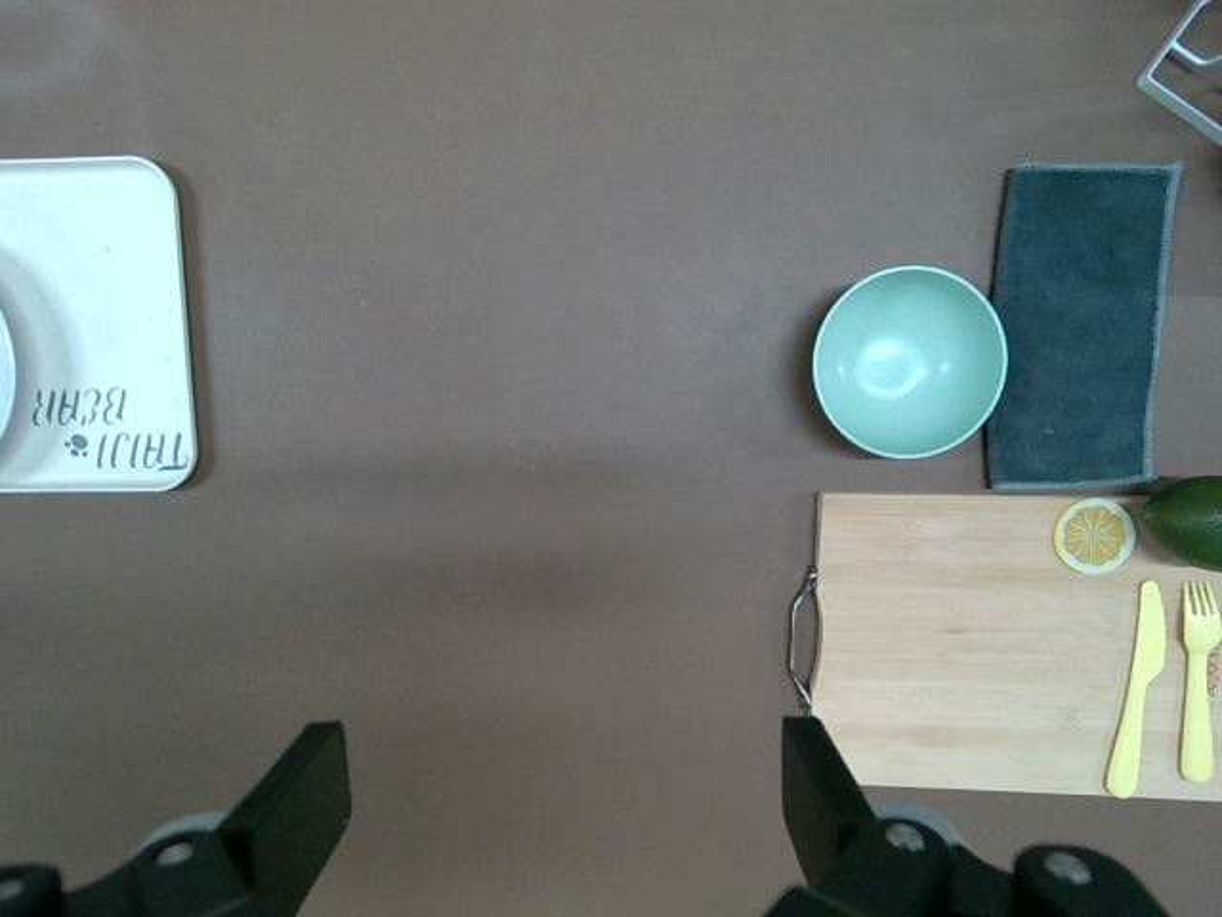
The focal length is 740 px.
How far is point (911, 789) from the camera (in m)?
0.586
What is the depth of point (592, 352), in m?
0.574
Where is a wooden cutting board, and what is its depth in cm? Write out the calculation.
Location: (974, 667)
Endpoints: (1016, 789), (1023, 495)
Span in pixels = √((1023 − 1016)² + (789 − 495)²) = 294 px
Real span ≈ 23.4 cm
Distance from the camera = focal length × real span ÷ span in pixels = 740 × 23.4 ÷ 294 = 58.9 cm
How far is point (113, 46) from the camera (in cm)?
57.2
